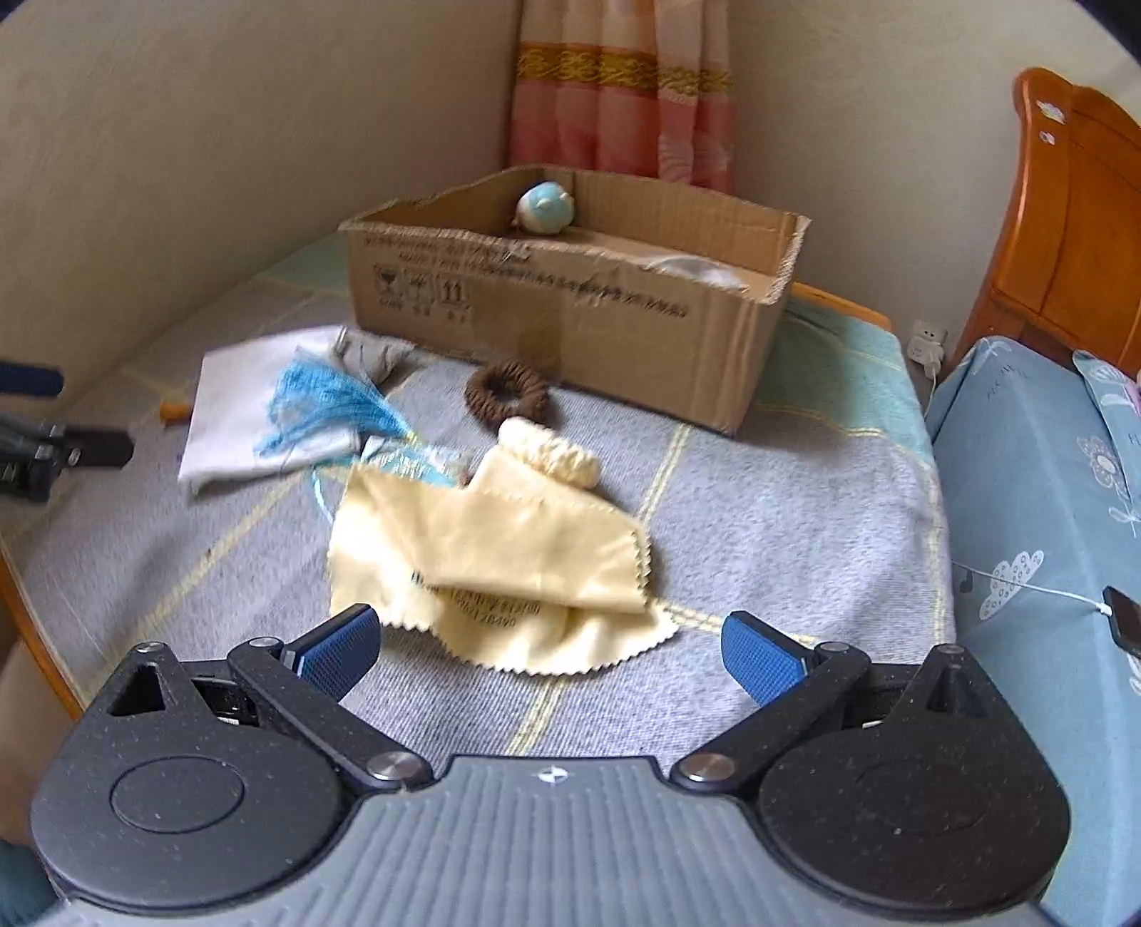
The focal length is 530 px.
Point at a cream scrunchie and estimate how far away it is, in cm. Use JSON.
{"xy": [550, 446], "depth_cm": 21.3}
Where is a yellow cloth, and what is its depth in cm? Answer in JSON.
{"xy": [500, 564], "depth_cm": 17.6}
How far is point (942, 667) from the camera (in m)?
0.072
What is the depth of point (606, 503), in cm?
21.1
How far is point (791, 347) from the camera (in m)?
0.339
